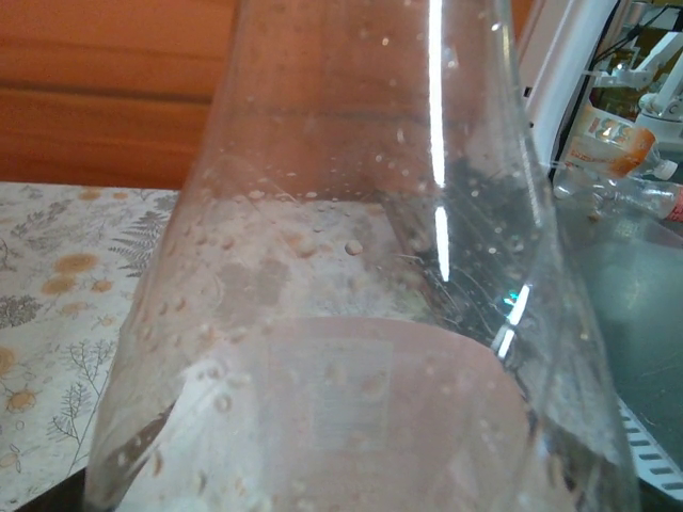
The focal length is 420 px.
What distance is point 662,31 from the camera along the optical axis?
657 mm

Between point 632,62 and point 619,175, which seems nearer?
point 619,175

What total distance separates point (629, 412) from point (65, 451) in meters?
0.427

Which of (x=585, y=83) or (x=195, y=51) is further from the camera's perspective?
(x=585, y=83)

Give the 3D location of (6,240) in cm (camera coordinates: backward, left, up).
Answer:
(-46.0, 37.4, 1.6)

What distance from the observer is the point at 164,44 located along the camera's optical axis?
0.565 meters

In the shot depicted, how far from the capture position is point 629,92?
3.668ft

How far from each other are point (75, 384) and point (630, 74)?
52.52 inches

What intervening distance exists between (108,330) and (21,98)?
435 mm

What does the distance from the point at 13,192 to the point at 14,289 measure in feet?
0.800

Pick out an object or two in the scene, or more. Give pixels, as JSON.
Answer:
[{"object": "red-and-white label", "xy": [352, 320]}]

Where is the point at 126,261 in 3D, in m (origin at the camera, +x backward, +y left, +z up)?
(-0.453, 0.236, -0.007)

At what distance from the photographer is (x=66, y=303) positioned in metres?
0.385

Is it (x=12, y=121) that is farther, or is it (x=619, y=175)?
(x=619, y=175)

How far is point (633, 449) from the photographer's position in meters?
0.313

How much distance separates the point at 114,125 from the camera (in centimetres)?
60.9

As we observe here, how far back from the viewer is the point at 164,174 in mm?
653

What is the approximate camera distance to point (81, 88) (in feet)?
1.906
